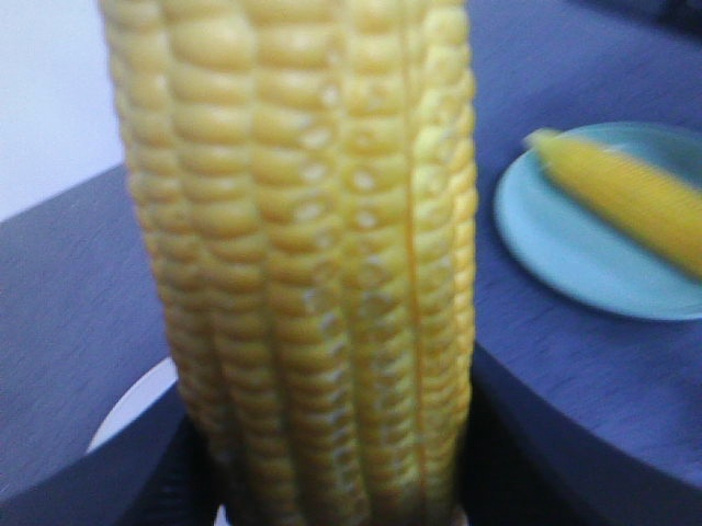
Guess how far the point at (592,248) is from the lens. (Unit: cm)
41.3

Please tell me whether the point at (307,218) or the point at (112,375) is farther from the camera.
point at (112,375)

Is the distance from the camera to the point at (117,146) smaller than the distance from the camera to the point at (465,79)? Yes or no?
no

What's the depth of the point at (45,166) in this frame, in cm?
57.8

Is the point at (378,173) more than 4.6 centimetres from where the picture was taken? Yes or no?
yes

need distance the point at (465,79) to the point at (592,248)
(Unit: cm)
38.2

